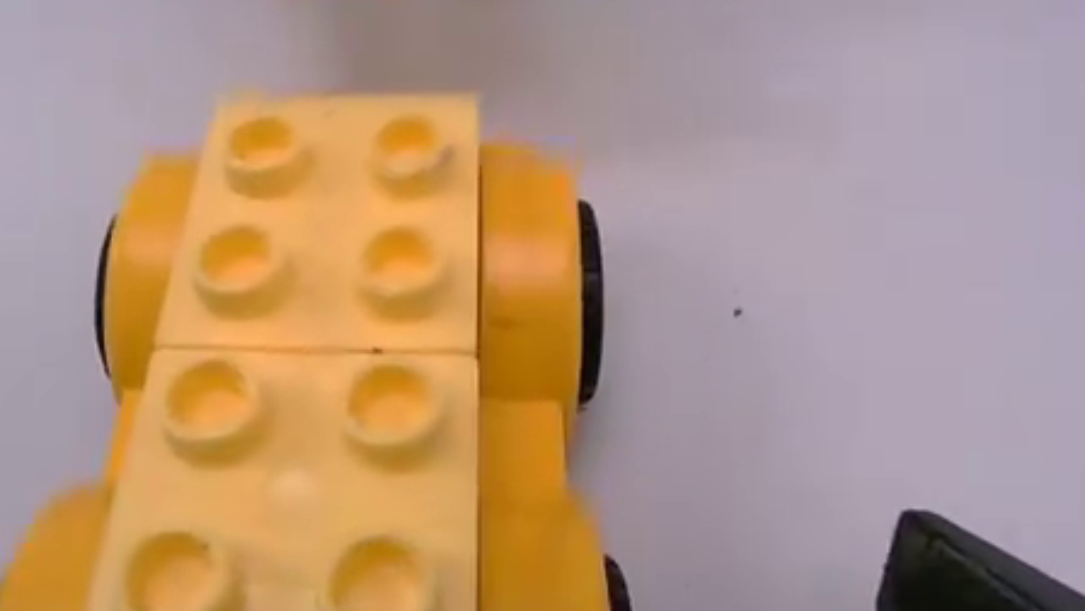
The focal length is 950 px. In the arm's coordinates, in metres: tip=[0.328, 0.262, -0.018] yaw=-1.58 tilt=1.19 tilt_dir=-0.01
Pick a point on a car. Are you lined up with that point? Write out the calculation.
Car: at (303, 459)
Spot straight below the gripper: (431, 573)
Gap right in the image ≈ -0.011 m
Gap up in the image ≈ 0.002 m
Image right, in the arm's axes = (cos(yaw), sin(yaw)) = (cos(-1.58), sin(-1.58)) = (-0.009, -1.000)
Image up, in the arm's axes = (-sin(yaw), cos(yaw)) = (1.000, -0.009)
Move = gap right * image right + gap up * image up = -0.011 * (-0.009, -1.000) + 0.002 * (1.000, -0.009) = (0.002, 0.011) m
New position = tip + move = (0.328, 0.262) + (0.002, 0.011) = (0.330, 0.273) m
Length of the move = sqrt(0.002^2 + 0.011^2) = 0.011 m
Lined up (within 0.02 m)? 0.011 < 0.02, so yes
